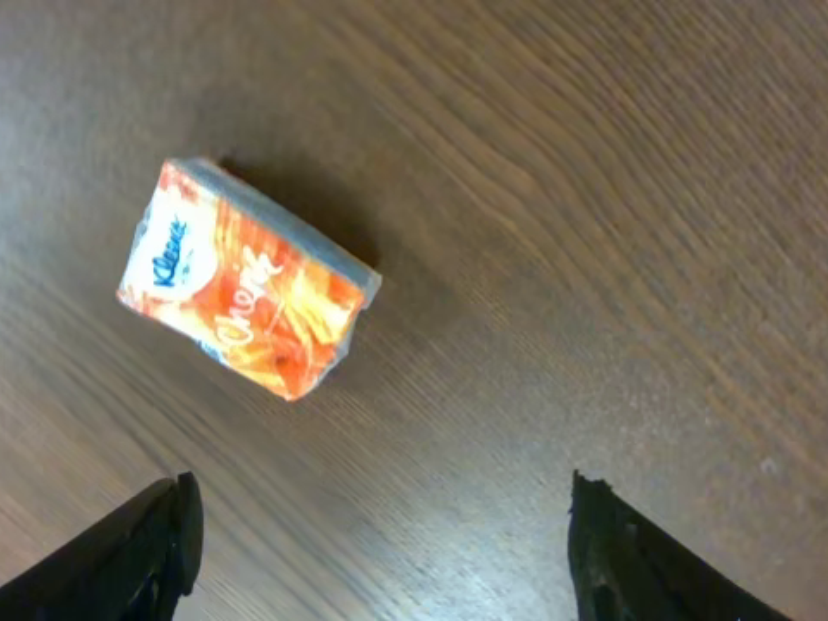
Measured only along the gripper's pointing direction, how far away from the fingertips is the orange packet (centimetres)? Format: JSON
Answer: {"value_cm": 9.1}
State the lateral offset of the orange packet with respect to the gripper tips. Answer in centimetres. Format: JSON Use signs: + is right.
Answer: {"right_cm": -4.1}
